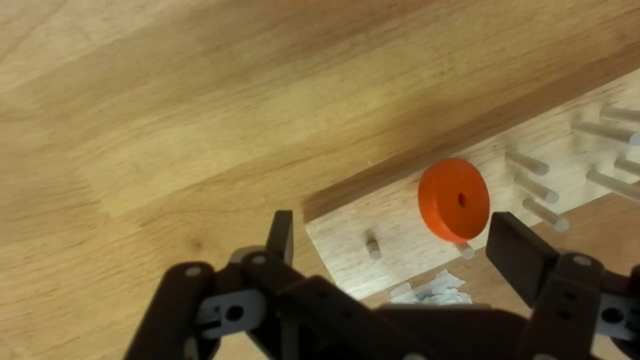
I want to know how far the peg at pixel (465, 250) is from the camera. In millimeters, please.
about 174 mm
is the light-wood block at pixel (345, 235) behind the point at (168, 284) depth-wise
yes
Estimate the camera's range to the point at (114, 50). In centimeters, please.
about 17.4 cm
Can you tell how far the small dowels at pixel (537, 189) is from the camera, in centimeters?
about 16.7 cm
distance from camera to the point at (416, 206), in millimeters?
about 187 mm
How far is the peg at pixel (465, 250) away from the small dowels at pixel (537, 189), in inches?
about 1.7 in
